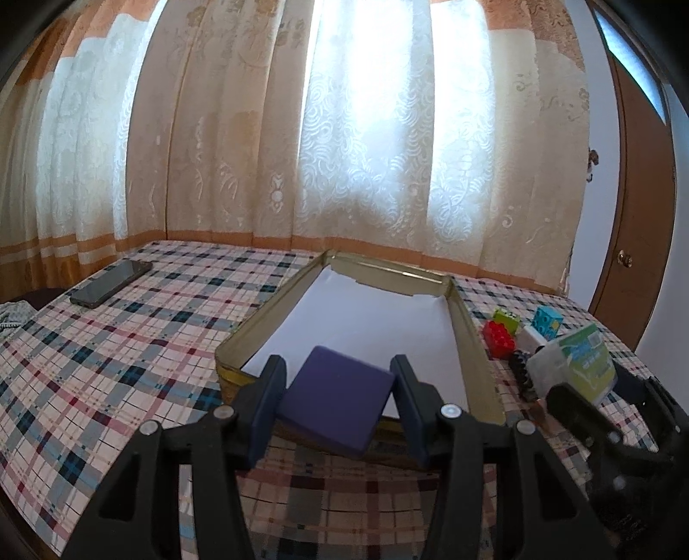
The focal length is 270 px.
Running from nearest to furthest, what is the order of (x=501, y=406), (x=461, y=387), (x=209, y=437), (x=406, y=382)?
(x=209, y=437) < (x=406, y=382) < (x=501, y=406) < (x=461, y=387)

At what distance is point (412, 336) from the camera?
29.3cm

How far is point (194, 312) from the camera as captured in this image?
284 mm

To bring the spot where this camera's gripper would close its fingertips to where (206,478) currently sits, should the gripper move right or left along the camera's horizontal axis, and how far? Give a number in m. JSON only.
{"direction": "left", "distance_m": 0.032}

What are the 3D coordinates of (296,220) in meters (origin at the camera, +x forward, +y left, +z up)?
(0.512, 0.082, 0.150)

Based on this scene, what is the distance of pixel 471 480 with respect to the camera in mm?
46

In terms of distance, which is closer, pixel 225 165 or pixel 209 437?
pixel 209 437

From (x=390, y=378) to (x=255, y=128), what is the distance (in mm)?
515

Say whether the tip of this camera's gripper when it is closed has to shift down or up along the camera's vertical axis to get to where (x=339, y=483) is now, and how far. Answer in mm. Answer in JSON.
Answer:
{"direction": "down", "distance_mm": 84}

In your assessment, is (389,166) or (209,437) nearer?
(209,437)

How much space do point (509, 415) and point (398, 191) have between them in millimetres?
433

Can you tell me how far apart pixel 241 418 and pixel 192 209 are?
0.56m

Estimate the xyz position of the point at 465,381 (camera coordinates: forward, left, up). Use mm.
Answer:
(219, -122, -83)

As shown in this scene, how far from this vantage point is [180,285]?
342 mm

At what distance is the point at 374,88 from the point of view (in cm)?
39.8

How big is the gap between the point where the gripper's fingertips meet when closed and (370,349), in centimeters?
13.7

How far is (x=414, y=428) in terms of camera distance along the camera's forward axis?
0.251ft

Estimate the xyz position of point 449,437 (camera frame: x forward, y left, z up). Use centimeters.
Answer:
(6.7, -3.5, -4.4)

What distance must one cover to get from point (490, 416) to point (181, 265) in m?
0.48

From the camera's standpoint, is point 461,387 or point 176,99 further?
point 176,99

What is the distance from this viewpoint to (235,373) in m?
0.15

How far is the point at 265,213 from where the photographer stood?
50.9cm

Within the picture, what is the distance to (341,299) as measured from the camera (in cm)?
34.7

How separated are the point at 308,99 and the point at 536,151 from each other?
1.676ft

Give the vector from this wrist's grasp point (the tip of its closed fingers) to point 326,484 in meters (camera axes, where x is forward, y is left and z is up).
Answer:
(0.002, 0.006, -0.083)

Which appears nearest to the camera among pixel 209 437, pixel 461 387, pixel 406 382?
pixel 209 437

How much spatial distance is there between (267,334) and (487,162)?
52.6 cm
